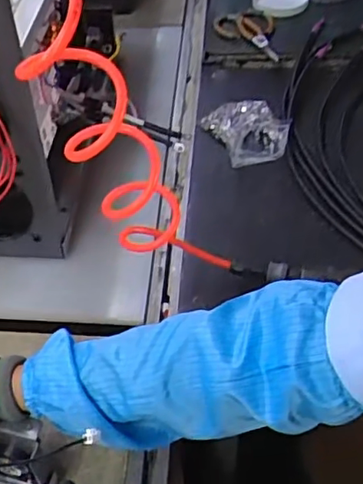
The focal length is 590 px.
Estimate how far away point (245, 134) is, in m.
0.838
